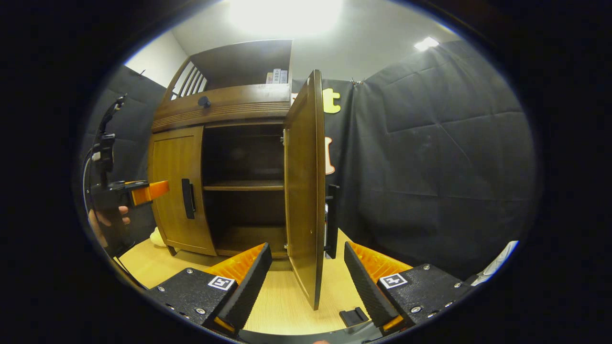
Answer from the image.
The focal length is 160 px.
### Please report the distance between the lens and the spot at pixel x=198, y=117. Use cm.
~38 centimeters

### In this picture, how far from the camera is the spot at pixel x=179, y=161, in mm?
~378 millimeters

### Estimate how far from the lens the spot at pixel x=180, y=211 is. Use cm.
~38 centimeters

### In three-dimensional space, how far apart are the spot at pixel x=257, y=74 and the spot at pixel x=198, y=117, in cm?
~59 centimeters

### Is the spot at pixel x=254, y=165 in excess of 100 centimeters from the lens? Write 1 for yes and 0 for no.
0

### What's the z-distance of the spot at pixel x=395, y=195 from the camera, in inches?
~27 inches

